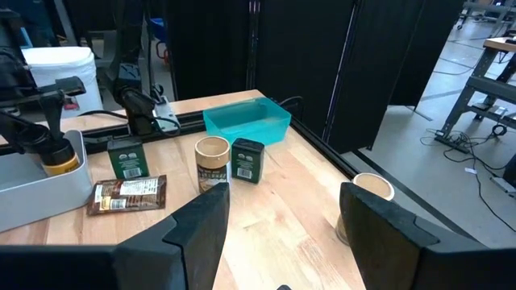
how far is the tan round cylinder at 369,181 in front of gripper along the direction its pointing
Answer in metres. 0.25 metres.
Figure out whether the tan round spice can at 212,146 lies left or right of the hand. Left.
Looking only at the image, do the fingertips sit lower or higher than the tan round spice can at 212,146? Lower.
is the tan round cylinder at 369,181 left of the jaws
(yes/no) No.
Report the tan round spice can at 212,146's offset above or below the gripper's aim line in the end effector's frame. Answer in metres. Down 0.10 metres.
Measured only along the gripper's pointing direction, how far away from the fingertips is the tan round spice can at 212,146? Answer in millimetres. 316 millimetres.
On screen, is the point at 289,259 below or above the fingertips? Below.
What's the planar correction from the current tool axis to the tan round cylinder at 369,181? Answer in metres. Right 0.15 metres / down 0.13 metres.
